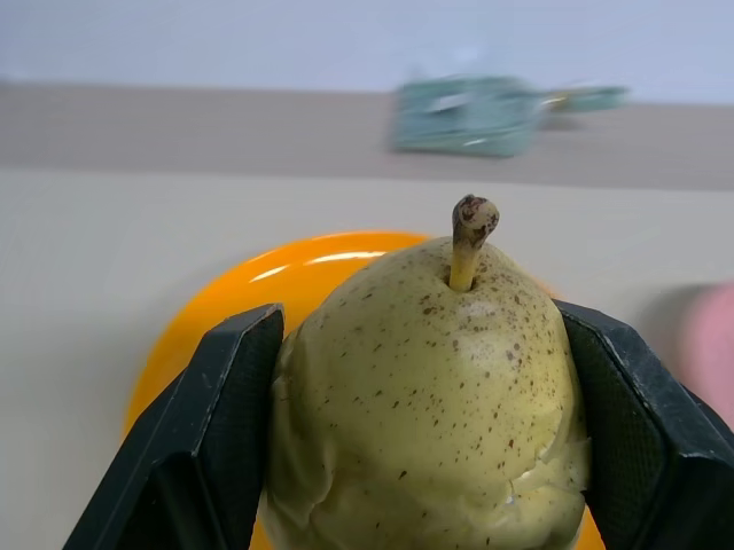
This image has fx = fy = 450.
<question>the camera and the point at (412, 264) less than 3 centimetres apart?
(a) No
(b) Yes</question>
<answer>a</answer>
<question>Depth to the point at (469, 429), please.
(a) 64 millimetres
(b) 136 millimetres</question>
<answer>a</answer>
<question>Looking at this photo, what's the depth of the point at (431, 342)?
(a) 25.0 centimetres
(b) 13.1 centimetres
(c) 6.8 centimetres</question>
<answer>c</answer>
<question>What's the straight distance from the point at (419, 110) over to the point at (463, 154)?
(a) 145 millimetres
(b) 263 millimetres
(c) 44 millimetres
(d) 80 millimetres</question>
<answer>d</answer>
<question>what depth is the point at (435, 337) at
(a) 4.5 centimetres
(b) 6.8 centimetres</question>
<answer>b</answer>
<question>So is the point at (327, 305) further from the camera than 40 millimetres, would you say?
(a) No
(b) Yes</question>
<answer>b</answer>
